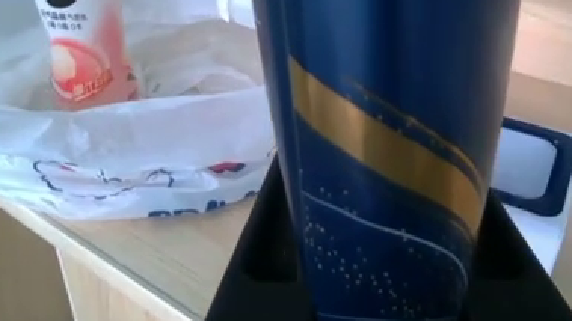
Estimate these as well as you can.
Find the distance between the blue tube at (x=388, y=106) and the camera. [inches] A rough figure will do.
2 inches
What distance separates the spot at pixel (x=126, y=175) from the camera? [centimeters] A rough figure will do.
29 centimeters
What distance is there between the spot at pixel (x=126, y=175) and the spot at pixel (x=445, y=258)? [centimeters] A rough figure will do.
25 centimeters
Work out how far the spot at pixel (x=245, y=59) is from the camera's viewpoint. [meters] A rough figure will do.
0.44 meters
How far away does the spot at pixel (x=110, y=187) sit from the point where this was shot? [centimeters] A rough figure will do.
30 centimeters
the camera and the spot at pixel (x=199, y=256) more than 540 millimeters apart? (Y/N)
N
